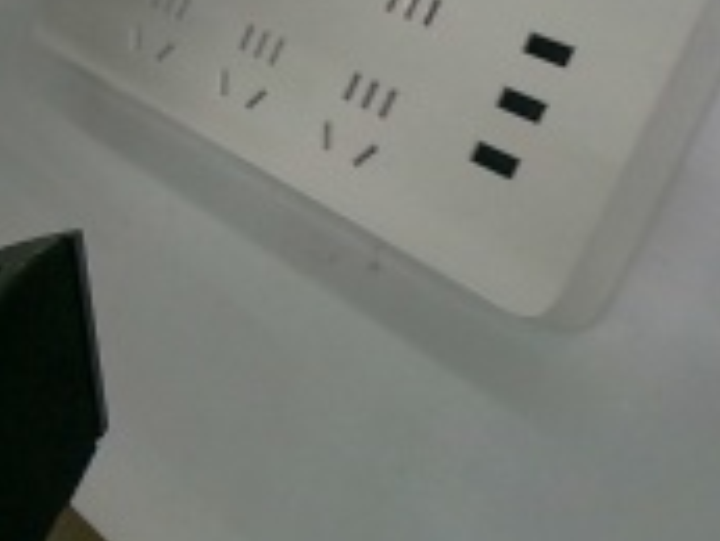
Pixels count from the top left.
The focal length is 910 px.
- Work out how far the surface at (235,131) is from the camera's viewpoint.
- 0.251 meters.
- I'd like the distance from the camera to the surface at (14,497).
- 0.084 meters.
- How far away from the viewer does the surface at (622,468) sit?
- 0.209 meters.
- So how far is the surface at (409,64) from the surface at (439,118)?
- 0.017 meters.
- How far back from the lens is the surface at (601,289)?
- 0.208 meters.
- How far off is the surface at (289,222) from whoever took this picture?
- 0.273 meters.
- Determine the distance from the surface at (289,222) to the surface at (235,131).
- 0.035 meters.
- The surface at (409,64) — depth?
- 0.222 meters.
